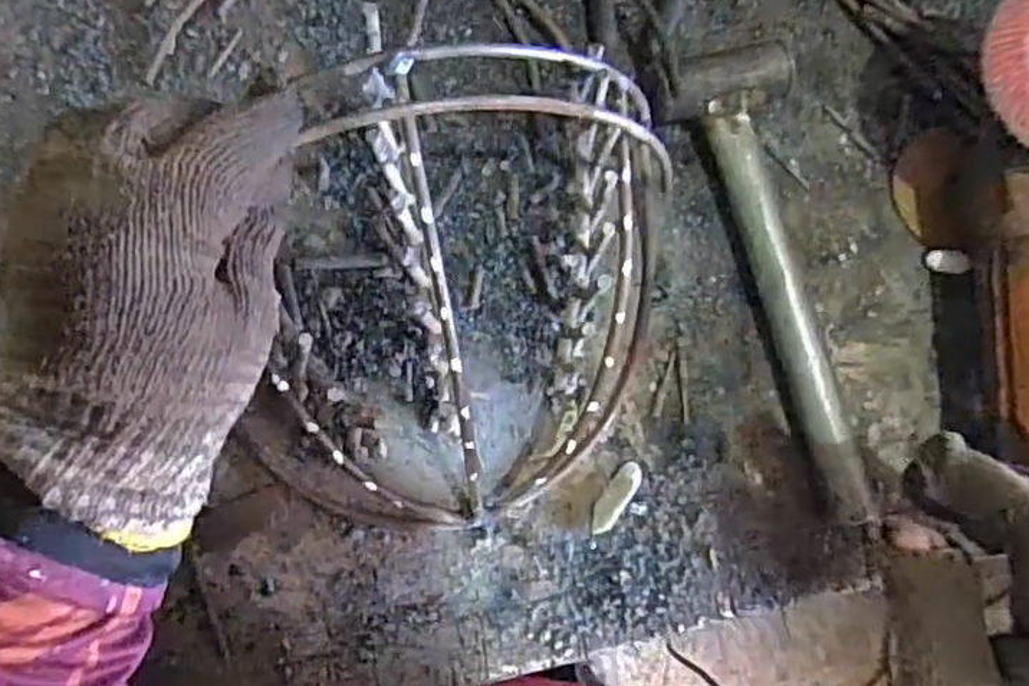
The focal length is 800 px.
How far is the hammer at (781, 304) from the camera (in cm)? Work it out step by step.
Edges: (760, 44), (853, 528)
True size parallel to the image plane ≈ 24.7 cm
Size in the image = √((853 − 760)² + (528 − 44)²) = 493 px
Depth = focal length × true size ÷ size in the image = 800 × 24.7 ÷ 493 = 40.1 cm
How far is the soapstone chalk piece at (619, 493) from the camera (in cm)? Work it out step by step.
Edges: (637, 462), (591, 536)
True size parallel to the image plane ≈ 4.3 cm
Size in the image = √((637 − 591)² + (536 − 462)²) = 87 px
Depth = focal length × true size ÷ size in the image = 800 × 4.3 ÷ 87 = 39.5 cm
